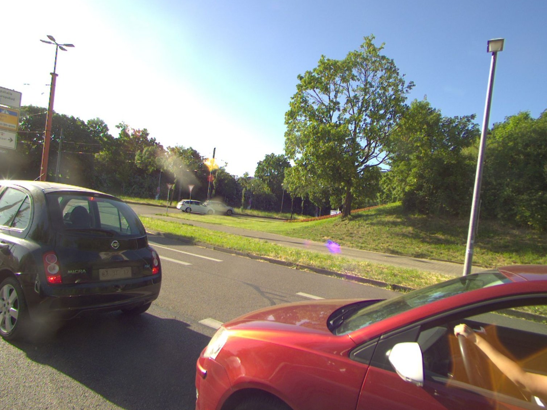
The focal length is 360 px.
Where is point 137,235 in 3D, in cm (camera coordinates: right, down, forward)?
(-165, 36, 426)

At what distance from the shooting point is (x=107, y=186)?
2720 inches

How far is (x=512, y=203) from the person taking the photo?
18.6 m

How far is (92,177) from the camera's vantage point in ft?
224

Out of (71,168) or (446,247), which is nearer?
(446,247)

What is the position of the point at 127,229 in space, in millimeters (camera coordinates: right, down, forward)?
(-1706, 272, 4099)

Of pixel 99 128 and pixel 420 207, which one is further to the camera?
pixel 99 128

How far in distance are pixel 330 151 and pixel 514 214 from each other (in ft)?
31.4

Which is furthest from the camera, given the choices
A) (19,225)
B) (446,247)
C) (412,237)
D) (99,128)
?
(99,128)

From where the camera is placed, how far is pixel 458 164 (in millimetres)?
20794

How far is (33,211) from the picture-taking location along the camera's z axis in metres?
3.53

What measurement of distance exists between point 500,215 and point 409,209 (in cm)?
525

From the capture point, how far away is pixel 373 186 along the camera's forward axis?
2109 cm

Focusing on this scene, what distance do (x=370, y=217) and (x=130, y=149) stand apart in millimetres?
67680

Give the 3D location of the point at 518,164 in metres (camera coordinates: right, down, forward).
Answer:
(13.75, -2.16, 20.85)

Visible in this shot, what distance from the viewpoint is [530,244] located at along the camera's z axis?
16.3 meters

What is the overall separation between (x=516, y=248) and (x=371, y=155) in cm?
1031

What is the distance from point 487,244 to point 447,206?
11.5 ft

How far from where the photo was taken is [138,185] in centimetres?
7310

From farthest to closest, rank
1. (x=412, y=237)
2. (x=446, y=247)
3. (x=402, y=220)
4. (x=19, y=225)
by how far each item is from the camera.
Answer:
(x=402, y=220) → (x=412, y=237) → (x=446, y=247) → (x=19, y=225)

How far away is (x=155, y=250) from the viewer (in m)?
4.44

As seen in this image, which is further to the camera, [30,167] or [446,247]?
[30,167]

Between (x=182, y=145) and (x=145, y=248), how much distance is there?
146 feet
